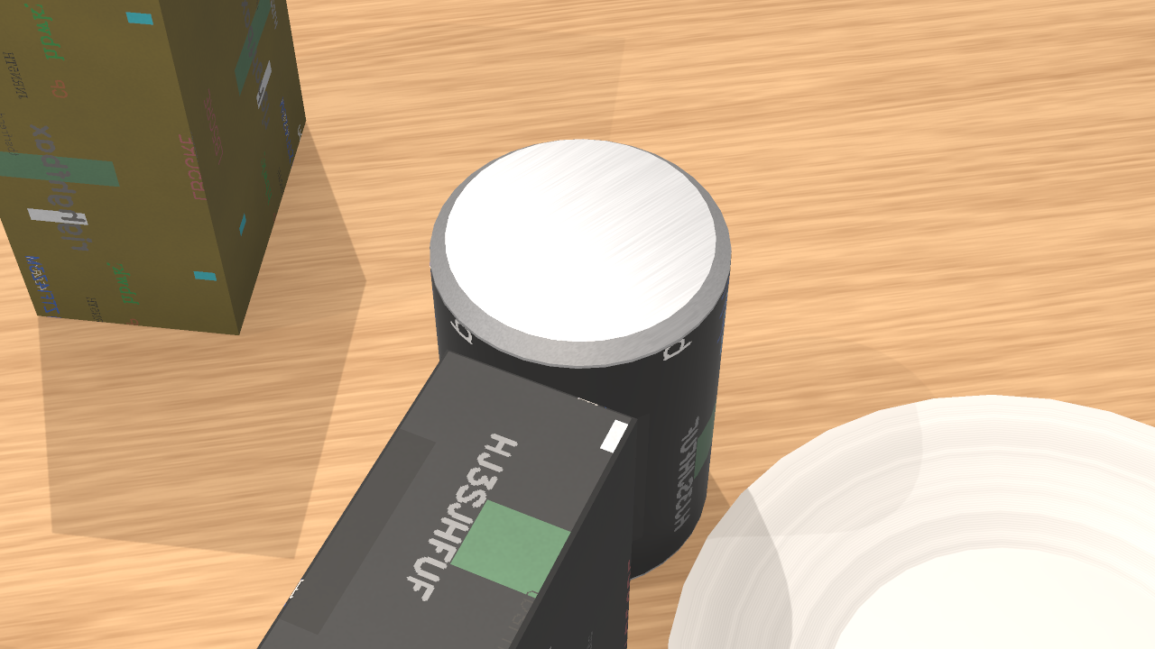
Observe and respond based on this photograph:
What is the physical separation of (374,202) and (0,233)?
0.402 feet

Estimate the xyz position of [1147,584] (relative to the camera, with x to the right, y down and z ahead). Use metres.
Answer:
(0.158, 0.072, 0.487)

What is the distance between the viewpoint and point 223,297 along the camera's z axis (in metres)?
0.533

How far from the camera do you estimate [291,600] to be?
0.274 metres

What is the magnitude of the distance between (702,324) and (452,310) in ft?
0.195

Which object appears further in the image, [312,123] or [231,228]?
[312,123]

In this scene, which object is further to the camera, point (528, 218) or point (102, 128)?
point (102, 128)

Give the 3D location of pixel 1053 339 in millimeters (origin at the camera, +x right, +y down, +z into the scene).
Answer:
(149, 5, 547)

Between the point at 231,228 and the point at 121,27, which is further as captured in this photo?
the point at 231,228

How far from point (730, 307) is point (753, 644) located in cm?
12.7

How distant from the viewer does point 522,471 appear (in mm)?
289

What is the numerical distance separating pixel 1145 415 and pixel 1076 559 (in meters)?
0.062

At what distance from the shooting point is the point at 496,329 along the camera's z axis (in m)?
0.411

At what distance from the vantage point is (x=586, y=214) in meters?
0.431

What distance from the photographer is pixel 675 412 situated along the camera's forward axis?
1.429 ft

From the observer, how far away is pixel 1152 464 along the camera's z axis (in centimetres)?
49.7

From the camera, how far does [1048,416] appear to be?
50.5 cm
